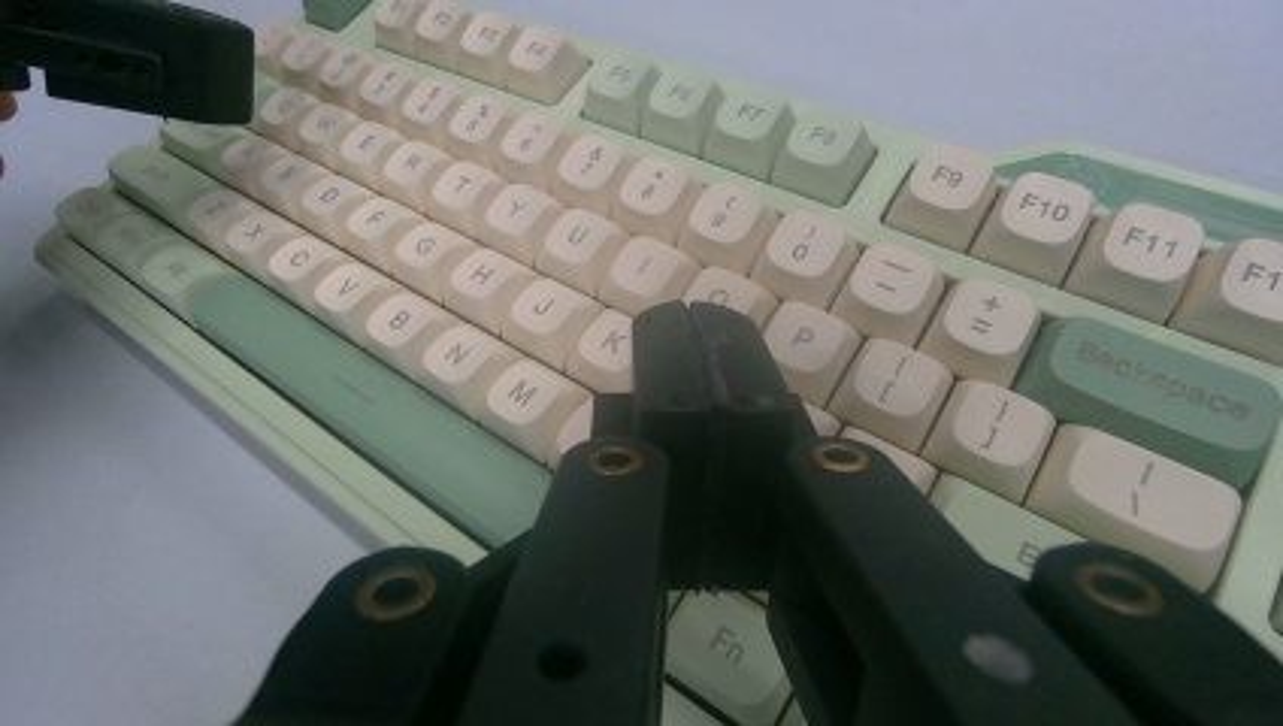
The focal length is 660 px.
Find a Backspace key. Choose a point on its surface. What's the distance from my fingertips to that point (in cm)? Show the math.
Where the fingertips would meet: at (692, 401), depth ≈ 11.2 cm
Backspace key: at (1157, 385), depth ≈ 11.0 cm
Ahead = object depth - fingertip depth = 11.0 - 11.2 = -0.2 cm
Right of the fingertips ≈ 7.8 cm
Down from the fingertips ≈ -0.3 cm
Total distance = √(ahead² + right² + down²) = √((-0.2)² + 7.8² + (-0.3)²) = 7.8 cm
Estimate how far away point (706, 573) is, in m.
0.08
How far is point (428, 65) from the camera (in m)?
0.20
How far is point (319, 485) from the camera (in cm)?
14.0
